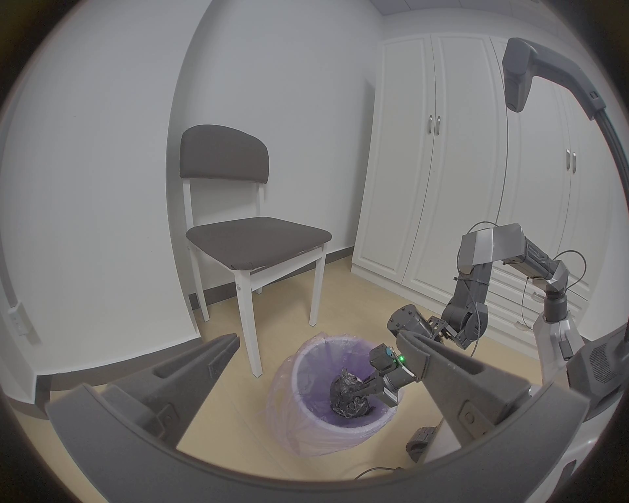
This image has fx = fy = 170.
[request] Find the depth of point column 356, row 193.
[reply] 1377 millimetres
[request] Please report the distance between the lens and point column 272, row 128.
[reply] 699 millimetres
[request] How far away from the viewer does point column 333, row 332 sit?
[reply] 719 millimetres
[request] How much extra depth does point column 309, row 150 have over point column 260, row 388?
[reply] 465 millimetres
[request] How much is the distance from point column 260, row 388 to point column 272, row 128?
[reply] 1070 millimetres
